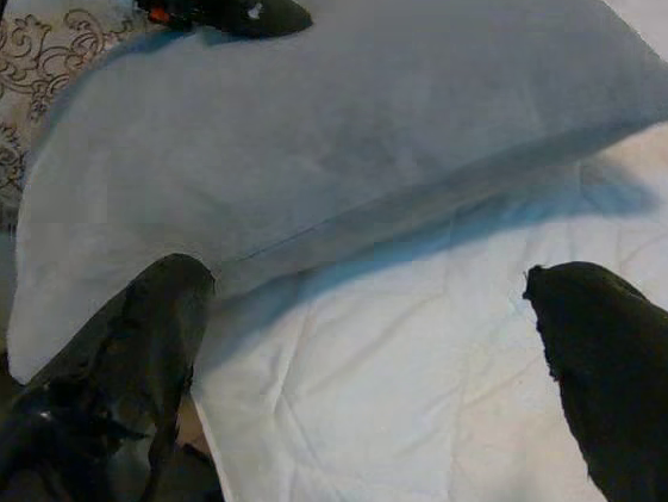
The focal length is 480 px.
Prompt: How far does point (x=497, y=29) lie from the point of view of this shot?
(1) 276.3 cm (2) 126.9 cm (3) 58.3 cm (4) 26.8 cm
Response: 4

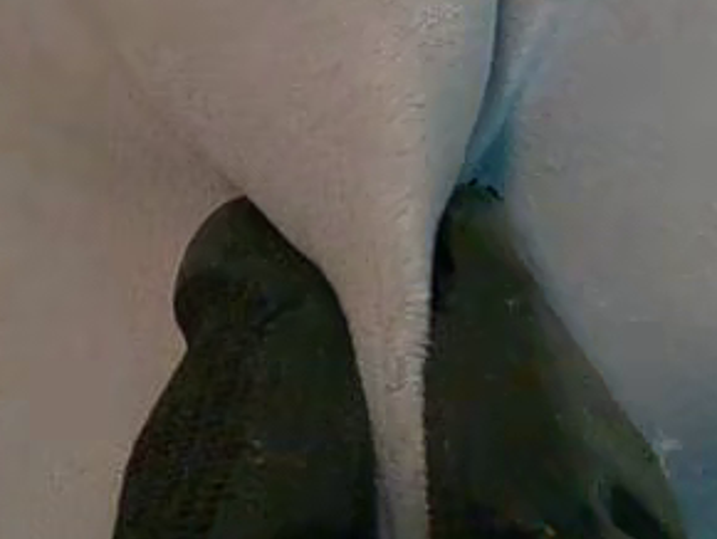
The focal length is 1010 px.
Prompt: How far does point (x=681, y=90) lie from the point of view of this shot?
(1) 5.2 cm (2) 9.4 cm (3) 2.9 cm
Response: 2

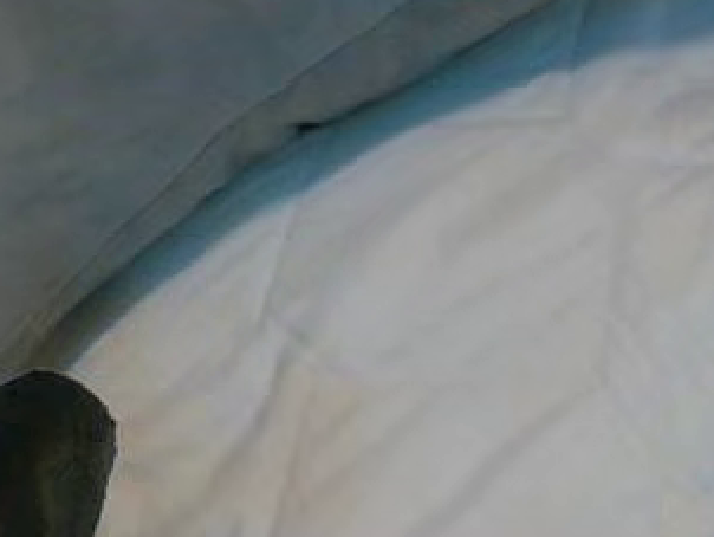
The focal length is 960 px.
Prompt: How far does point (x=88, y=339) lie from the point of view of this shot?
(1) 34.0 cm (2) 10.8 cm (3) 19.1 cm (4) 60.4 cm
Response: 1

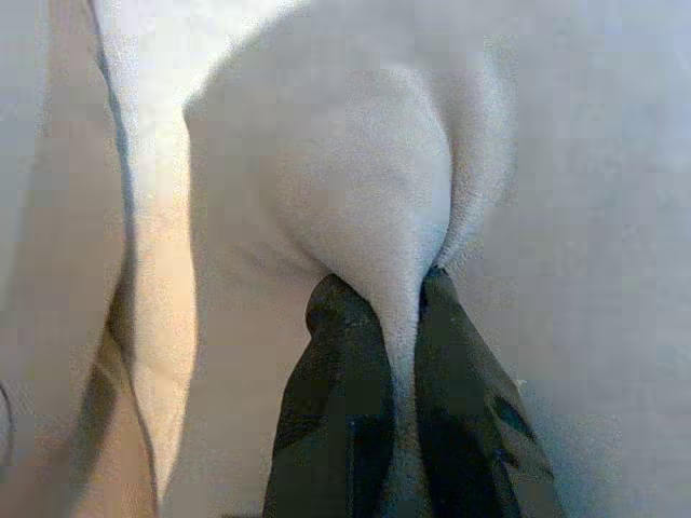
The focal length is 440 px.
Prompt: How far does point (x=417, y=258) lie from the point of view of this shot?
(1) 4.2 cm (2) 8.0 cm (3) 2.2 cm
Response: 2

